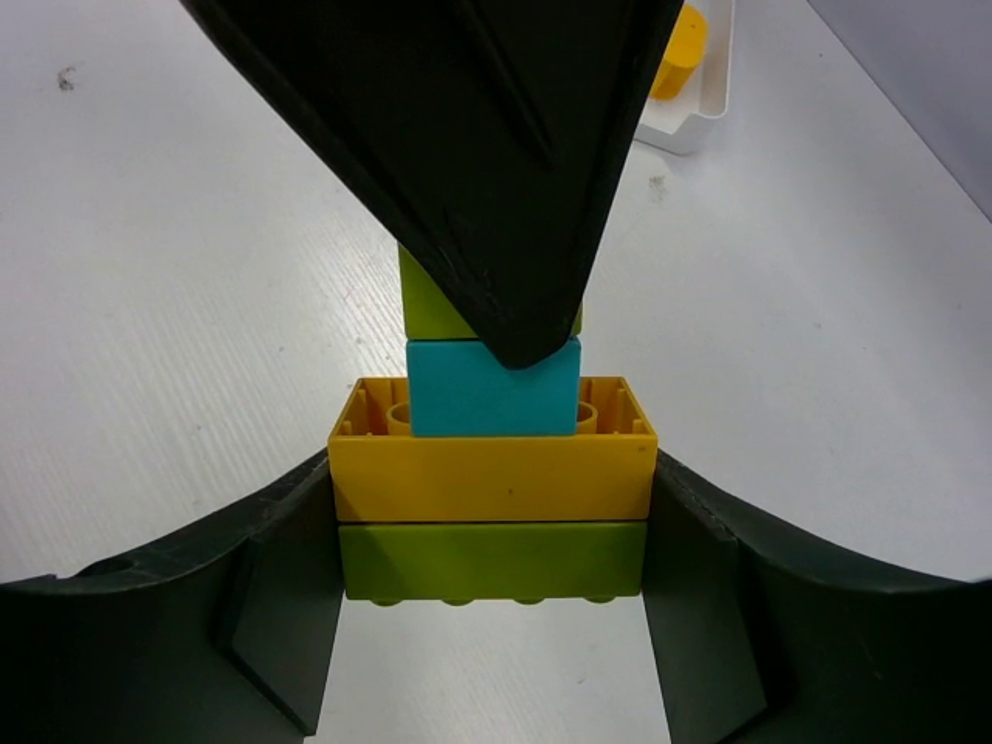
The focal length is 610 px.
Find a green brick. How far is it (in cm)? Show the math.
Location: (560, 558)
Endpoints: (343, 563), (642, 560)
Size in pixels = √((642 − 343)² + (563 − 560)²) = 299 px
Real size ≈ 6.3 cm
Depth = focal length × real size / size in pixels = 610 × 6.3 / 299 = 12.9 cm
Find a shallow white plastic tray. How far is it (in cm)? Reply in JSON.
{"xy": [676, 124], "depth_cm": 42.7}
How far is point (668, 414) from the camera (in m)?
0.349
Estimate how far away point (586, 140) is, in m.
0.085
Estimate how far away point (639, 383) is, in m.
0.352
